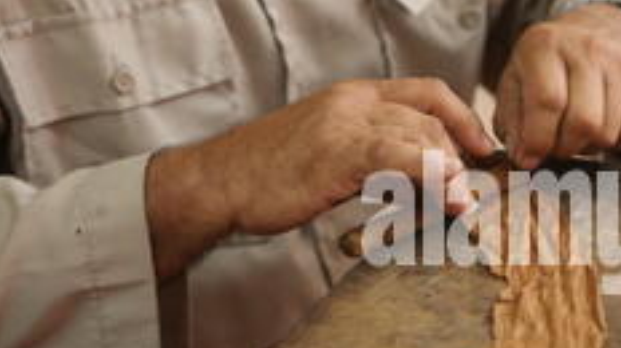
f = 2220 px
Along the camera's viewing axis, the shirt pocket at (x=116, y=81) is 140cm out.
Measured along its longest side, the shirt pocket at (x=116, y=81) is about 14cm.
